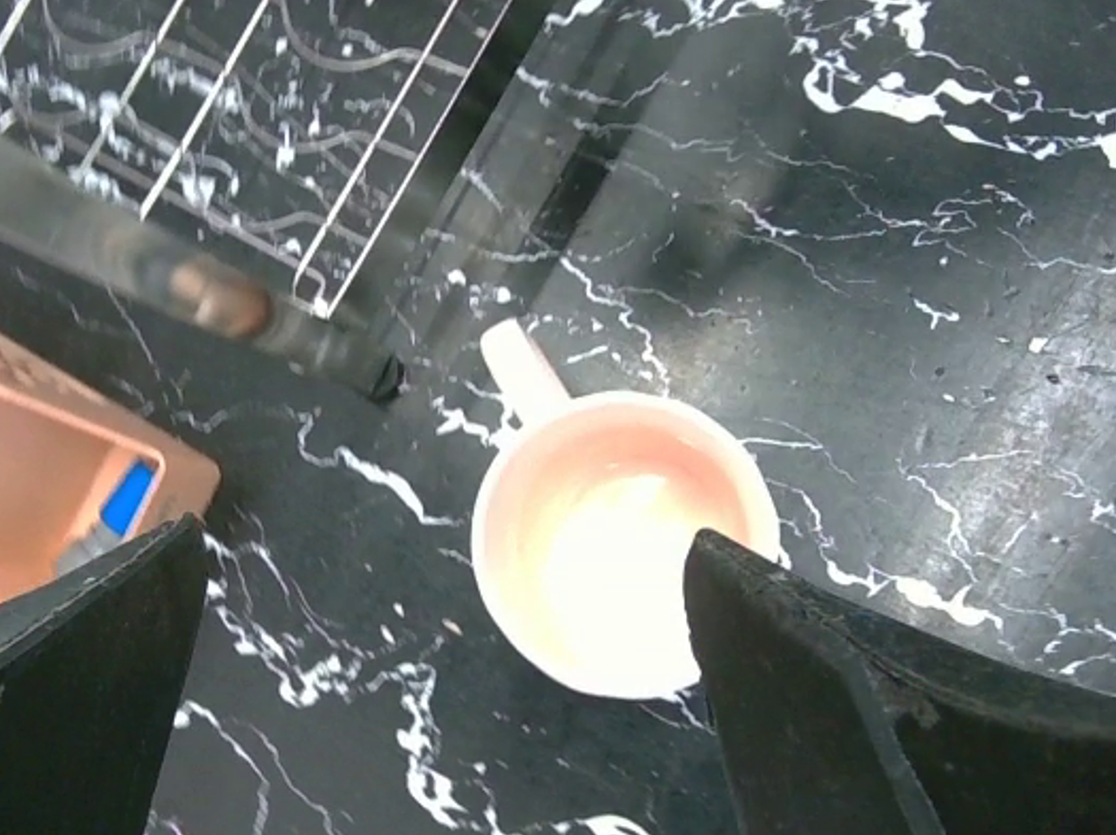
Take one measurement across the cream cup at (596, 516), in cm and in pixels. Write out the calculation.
Physical span ≈ 8.5 cm
Edges: (526, 658), (655, 397)
Span in the image = √((655 - 526)² + (658 - 397)²) = 291 px
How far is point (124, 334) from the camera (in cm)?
40.8
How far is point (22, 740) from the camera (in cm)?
8.8
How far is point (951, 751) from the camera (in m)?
0.069
